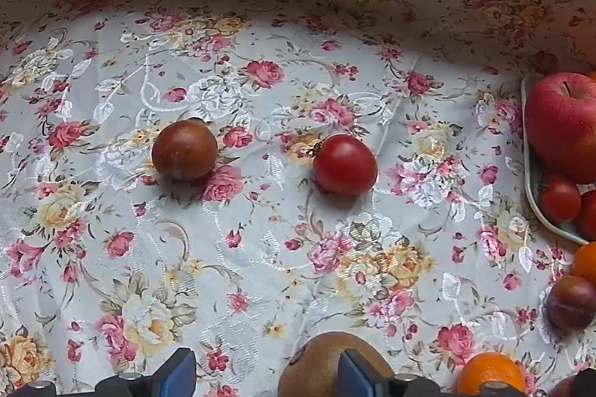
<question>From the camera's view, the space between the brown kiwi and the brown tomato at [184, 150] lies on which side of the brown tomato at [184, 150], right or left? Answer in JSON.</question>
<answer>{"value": "right"}</answer>
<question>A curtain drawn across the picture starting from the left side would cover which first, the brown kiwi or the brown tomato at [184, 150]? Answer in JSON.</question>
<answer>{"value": "the brown tomato"}</answer>
